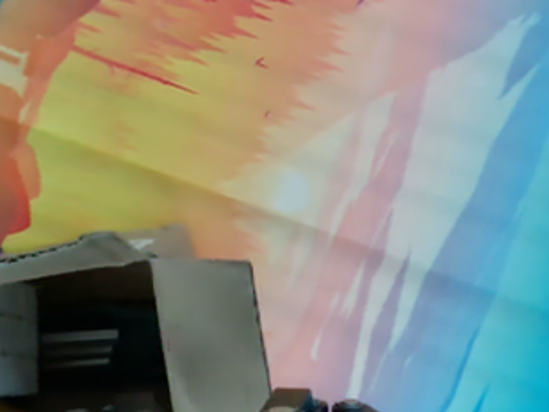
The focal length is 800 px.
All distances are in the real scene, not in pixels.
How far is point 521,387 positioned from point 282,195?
0.165 meters

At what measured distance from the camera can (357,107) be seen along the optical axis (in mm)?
432

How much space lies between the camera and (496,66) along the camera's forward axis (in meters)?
0.431

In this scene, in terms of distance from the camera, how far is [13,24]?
426 millimetres

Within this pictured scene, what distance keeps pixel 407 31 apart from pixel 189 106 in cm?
12.1

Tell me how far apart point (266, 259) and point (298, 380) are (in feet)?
0.226

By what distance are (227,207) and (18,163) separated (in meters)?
0.117

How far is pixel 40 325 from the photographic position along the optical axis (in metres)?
0.438

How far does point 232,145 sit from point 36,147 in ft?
0.352

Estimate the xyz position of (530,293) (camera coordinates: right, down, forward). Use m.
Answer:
(0.136, 0.046, 0.441)

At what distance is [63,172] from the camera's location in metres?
0.433

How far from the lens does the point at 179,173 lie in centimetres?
43.4

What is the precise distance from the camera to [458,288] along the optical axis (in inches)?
17.34

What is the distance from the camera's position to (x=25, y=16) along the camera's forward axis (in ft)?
1.398

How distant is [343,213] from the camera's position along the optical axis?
1.431 ft

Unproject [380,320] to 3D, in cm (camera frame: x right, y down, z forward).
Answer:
(5.7, 6.2, 44.1)

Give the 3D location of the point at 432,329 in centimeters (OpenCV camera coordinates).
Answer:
(8.5, 6.6, 44.2)

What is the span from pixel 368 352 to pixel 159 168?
151 millimetres
